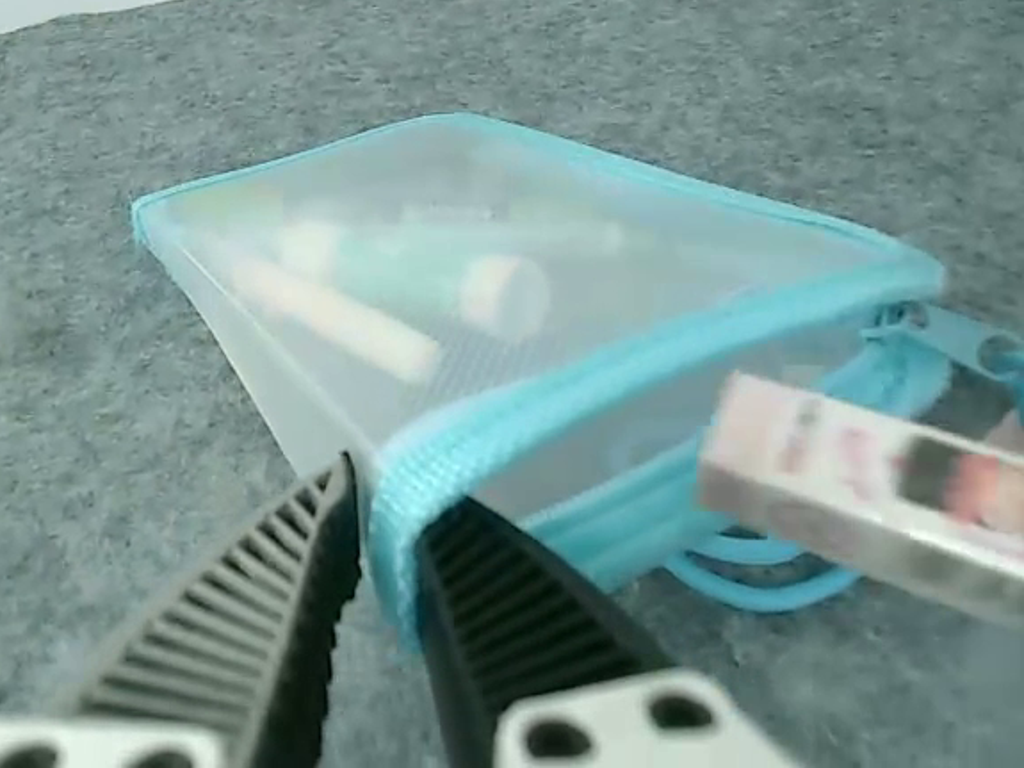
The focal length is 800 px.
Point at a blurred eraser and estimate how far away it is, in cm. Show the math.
Location: (866, 483)
Opposite edges: (851, 567), (894, 418)
Size in pixels = sqrt((894 - 851)**2 + (567 - 418)**2) = 155 px
Physical size ~ 2.0 cm
Depth = focal length * physical size / size in pixels = 800 * 2.0 / 155 = 10.3 cm
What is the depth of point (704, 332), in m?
0.121
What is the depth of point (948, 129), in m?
0.290
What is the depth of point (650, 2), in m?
0.361
